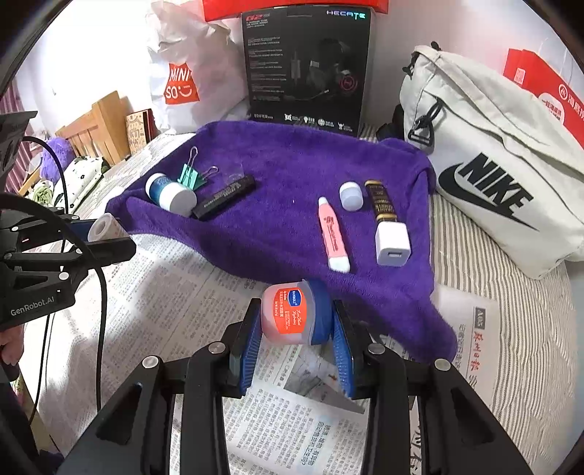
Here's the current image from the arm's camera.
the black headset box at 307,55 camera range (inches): 9.9
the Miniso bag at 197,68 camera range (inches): 9.7
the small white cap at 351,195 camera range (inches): 8.4
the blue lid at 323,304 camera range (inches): 4.3
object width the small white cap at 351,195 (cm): 2.3
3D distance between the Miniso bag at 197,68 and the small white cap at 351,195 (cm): 31.9
